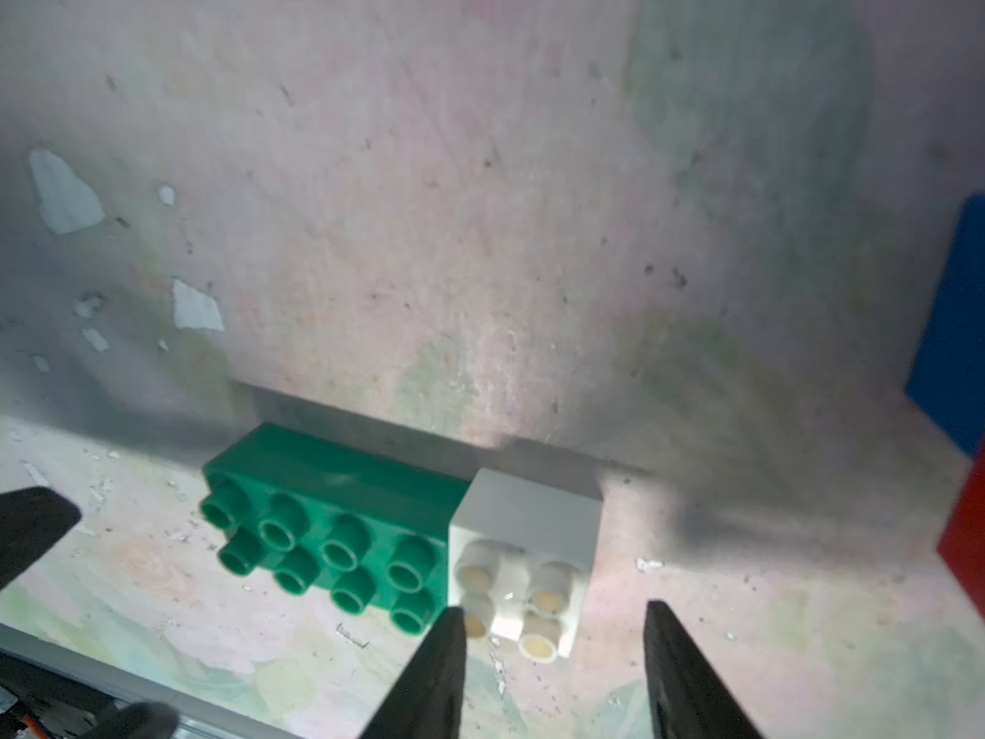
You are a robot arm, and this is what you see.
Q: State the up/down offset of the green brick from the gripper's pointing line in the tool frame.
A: Around 1.7 centimetres up, I think.
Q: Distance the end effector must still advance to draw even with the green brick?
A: 1.1 centimetres ahead.
